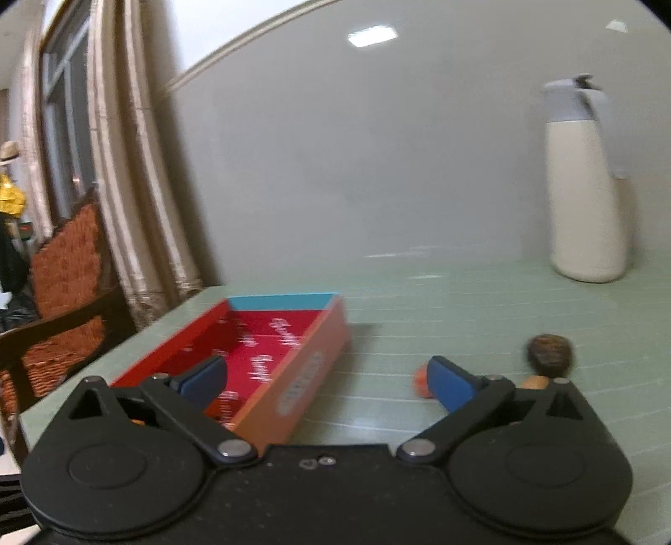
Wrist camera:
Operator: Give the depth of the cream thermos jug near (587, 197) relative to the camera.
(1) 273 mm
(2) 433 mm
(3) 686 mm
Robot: (1)
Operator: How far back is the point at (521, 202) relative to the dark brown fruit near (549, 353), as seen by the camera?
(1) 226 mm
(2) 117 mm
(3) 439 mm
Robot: (1)
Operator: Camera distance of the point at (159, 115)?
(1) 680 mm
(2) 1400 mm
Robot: (1)
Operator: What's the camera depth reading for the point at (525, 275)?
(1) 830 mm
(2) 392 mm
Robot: (2)
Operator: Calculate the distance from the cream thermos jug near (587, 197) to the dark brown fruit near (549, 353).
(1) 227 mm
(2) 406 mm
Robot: (1)
